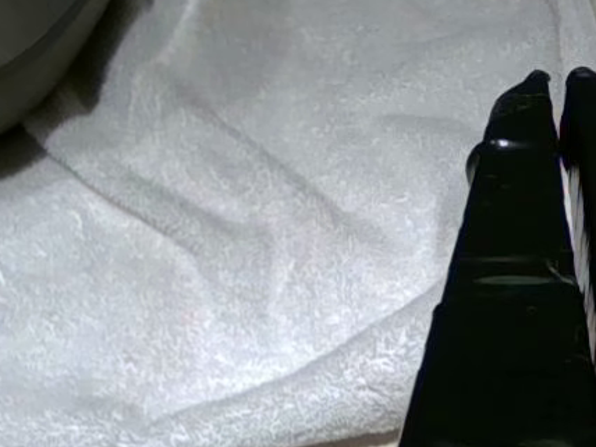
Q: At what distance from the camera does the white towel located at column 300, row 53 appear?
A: 0.452 metres.
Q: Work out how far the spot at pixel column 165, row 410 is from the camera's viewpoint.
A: 0.338 metres.
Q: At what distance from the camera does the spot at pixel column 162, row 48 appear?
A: 0.453 metres.
